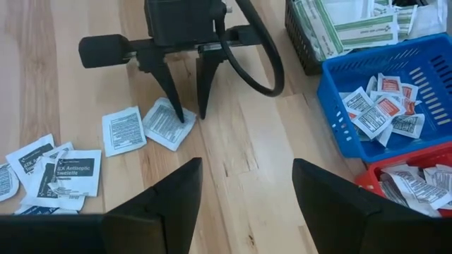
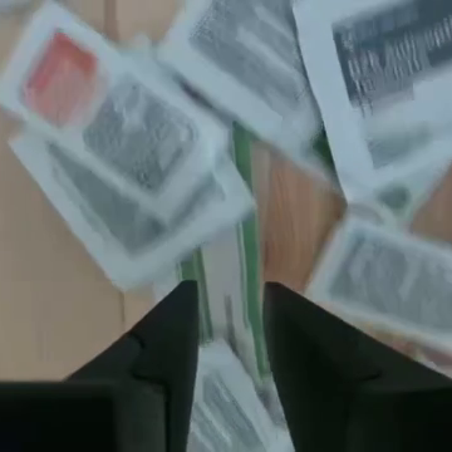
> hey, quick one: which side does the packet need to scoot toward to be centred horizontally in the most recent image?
right
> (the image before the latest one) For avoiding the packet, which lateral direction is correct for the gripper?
left
